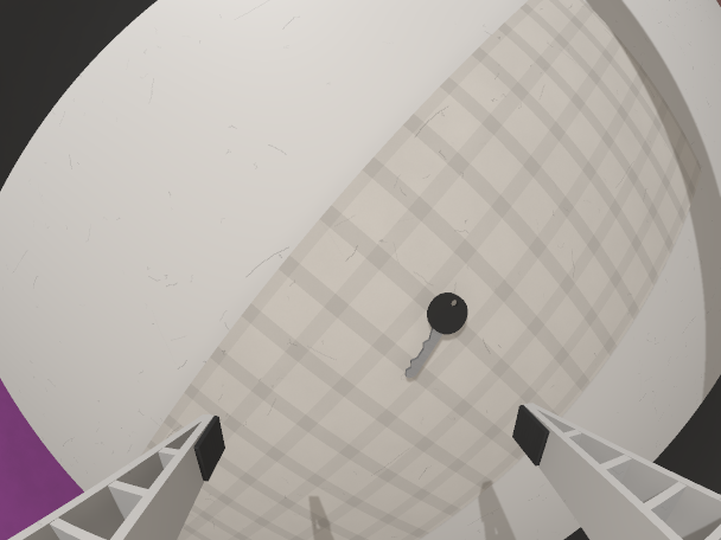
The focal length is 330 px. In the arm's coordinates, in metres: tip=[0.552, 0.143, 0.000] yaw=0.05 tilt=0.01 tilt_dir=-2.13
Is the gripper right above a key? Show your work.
Key: pixel (440, 325)
Where the gripper would land: (362, 354)
Error right in the picture ≈ 0.042 m
Error up in the picture ≈ 0.017 m
Picture right, in the arm's axes = (cos(yaw), sin(yaw)) = (cos(0.05), sin(0.05)) = (0.999, 0.050)
Picture up, in the arm's axes = (-sin(yaw), cos(yaw)) = (-0.050, 0.999)
Move = error right * picture right + error up * picture up = 0.042 * (0.999, 0.050) + 0.017 * (-0.050, 0.999) = (0.041, 0.019) m
Target = tip + move = (0.552, 0.143) + (0.041, 0.019) = (0.593, 0.162) m
Length of the move = sqrt(0.041^2 + 0.019^2) = 0.045 m
Lined up (within 0.02 m)? 0.045 >= 0.02, so no
